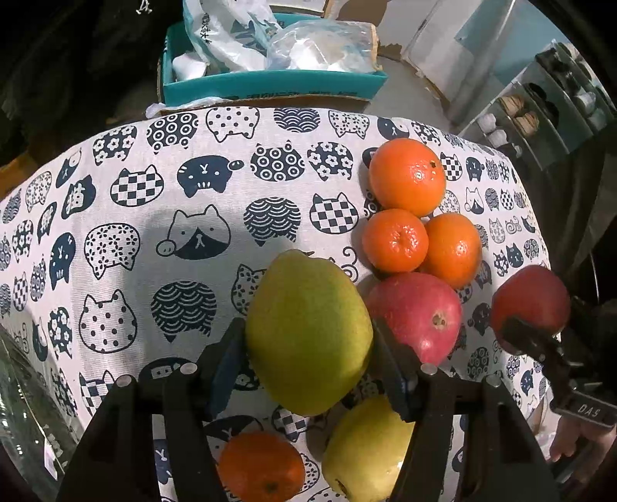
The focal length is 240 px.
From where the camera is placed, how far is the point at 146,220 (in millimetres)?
125

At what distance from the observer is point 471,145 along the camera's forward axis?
0.245m

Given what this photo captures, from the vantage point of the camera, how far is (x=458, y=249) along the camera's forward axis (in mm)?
149

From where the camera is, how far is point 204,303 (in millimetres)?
130

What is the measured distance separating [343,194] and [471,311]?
0.177 meters

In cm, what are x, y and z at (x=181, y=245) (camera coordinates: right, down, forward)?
(-7.8, -0.9, 13.2)

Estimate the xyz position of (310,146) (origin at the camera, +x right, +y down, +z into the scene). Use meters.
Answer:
(0.003, -0.092, 0.176)

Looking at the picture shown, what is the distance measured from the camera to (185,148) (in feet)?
0.469

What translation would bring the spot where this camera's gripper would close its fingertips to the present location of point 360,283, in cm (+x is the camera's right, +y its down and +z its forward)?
(4.0, -1.8, 4.0)

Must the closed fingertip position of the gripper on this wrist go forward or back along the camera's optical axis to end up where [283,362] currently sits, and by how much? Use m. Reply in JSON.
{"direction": "back", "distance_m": 0.044}

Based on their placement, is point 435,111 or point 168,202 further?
point 435,111

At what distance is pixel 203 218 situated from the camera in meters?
0.142

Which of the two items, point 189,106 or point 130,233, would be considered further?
point 189,106

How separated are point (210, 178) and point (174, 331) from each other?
0.103 m

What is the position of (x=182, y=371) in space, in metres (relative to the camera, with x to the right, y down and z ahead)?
(-0.044, 0.039, 0.069)

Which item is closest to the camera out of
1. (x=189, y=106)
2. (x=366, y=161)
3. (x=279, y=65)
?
(x=366, y=161)

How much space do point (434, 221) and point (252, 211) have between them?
13.6 centimetres

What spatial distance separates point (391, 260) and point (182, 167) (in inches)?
6.23

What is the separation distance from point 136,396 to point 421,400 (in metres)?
0.097

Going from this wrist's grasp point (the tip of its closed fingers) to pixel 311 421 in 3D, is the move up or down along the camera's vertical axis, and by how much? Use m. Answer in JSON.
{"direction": "down", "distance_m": 0.071}

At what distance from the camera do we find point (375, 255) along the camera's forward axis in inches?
6.01

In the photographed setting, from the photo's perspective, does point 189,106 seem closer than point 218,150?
No

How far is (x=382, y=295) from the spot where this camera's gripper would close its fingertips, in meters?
0.047

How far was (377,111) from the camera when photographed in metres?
0.834

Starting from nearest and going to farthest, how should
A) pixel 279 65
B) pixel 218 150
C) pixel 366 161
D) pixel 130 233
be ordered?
pixel 130 233 < pixel 218 150 < pixel 366 161 < pixel 279 65

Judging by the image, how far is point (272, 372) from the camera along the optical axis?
90mm

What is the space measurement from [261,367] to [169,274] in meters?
0.079
